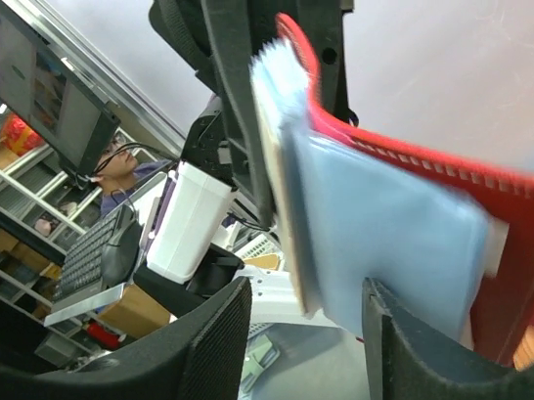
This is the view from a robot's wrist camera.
Query: Straight-line distance, gripper fingertips to the red cover at column 512, row 193? (Unit: centimetres)
Result: 7.4
